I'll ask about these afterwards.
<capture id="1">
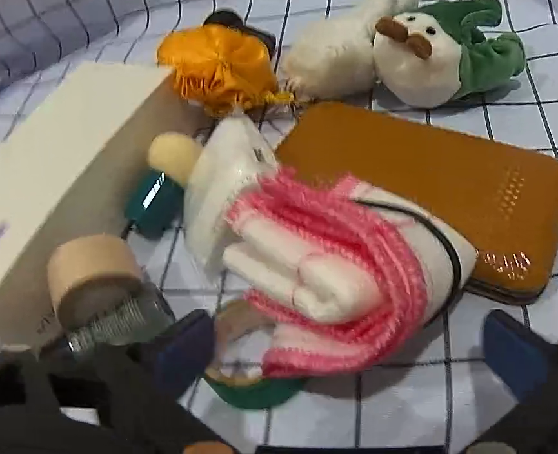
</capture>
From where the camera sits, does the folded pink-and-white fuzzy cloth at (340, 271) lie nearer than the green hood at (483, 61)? Yep
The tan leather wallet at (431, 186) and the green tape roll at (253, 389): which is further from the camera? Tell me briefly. Farther: the tan leather wallet
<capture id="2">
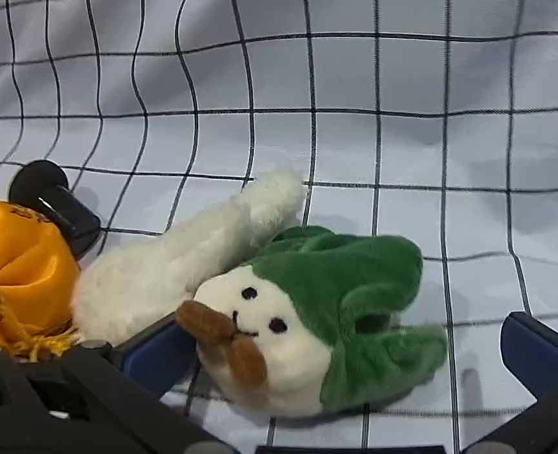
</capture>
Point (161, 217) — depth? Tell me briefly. Depth: 24 cm.
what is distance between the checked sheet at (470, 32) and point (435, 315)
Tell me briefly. 12 cm or so.
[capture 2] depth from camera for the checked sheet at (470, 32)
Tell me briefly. Depth: 18 cm.
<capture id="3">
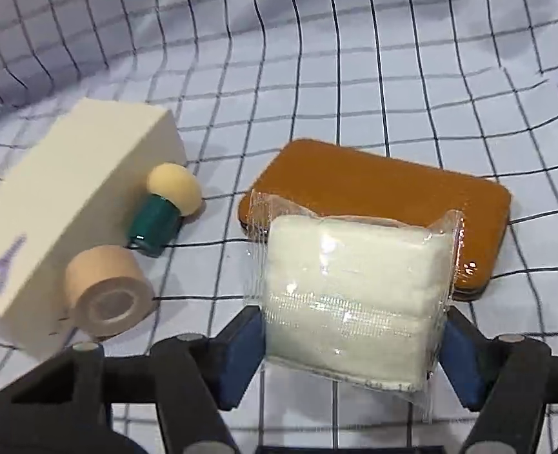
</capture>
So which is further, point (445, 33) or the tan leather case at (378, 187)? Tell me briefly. Point (445, 33) sits farther back.
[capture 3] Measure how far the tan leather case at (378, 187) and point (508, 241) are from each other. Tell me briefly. 8 cm or so.
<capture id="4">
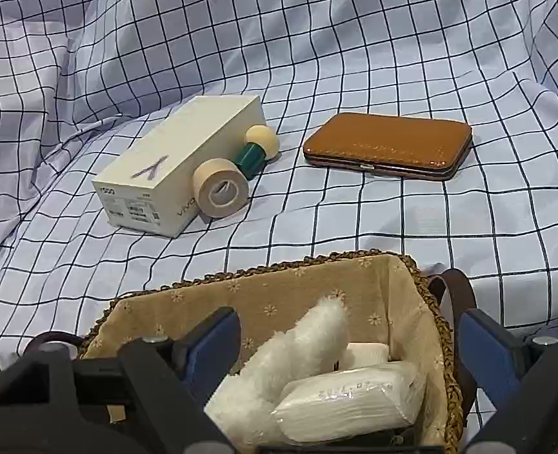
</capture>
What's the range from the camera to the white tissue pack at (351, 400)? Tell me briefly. Approximately 21 cm.
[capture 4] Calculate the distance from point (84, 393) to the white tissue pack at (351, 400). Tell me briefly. I'd say 15 cm.
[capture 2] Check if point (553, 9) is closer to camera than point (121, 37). Yep
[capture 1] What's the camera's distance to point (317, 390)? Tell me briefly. About 18 cm.
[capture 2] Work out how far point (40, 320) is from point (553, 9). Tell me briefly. Roughly 25 cm in a straight line.
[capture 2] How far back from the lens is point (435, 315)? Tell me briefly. That's 20 cm.
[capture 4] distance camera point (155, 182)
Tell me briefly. Its depth is about 41 cm.
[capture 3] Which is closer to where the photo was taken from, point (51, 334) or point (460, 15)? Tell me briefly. Point (51, 334) is in front.
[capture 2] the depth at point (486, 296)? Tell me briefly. Somewhere near 20 cm.
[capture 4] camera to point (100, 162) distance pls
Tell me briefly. Approximately 59 cm.
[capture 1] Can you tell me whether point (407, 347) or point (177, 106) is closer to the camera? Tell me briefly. Point (407, 347).
